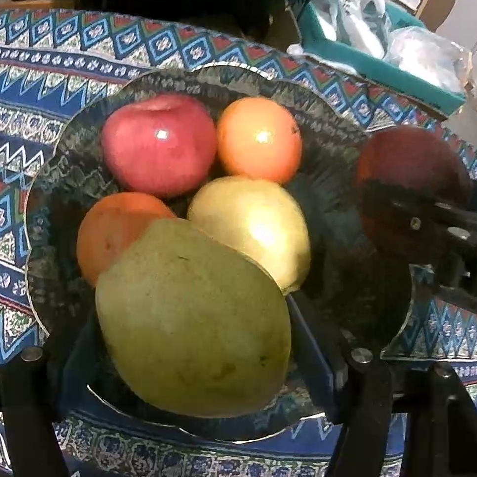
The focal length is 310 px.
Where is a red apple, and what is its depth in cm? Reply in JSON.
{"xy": [159, 145], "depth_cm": 16.5}
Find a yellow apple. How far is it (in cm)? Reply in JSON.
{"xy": [255, 226], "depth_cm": 15.4}
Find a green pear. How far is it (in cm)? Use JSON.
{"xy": [193, 321], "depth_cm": 7.6}
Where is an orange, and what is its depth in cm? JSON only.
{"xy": [260, 140], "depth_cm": 18.4}
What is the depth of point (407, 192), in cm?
10.1
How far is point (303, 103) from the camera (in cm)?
21.5
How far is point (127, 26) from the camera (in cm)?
26.7
